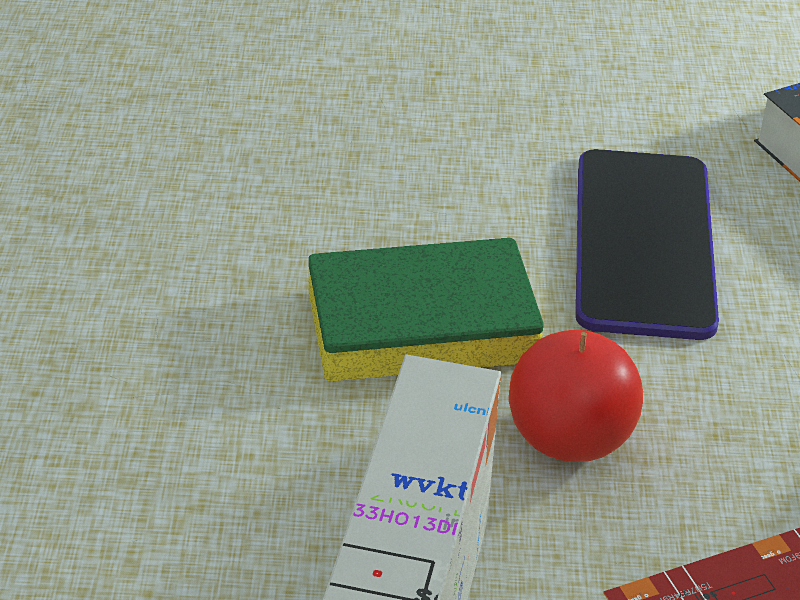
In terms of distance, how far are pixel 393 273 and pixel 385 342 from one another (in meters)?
0.050

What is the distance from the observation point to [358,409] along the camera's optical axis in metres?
0.794

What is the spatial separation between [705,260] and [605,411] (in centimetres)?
16.8

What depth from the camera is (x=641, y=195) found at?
2.995 feet

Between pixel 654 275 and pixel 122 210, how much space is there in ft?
0.946

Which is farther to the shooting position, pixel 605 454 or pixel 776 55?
pixel 776 55

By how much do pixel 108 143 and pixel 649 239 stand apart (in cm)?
31.2

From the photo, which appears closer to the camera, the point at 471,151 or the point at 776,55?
the point at 471,151

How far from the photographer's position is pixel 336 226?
898 millimetres

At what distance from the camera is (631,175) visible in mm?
926

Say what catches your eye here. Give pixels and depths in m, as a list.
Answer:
- sponge (421,306): 0.812 m

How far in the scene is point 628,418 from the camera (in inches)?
29.32

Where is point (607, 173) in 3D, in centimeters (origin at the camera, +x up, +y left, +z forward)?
(7.1, -11.6, 92.7)

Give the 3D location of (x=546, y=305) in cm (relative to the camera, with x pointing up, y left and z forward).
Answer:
(-0.3, -7.5, 85.4)

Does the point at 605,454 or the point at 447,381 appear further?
the point at 605,454

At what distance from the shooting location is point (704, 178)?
0.926 metres

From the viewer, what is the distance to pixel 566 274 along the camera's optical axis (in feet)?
2.865

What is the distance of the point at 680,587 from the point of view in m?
0.682
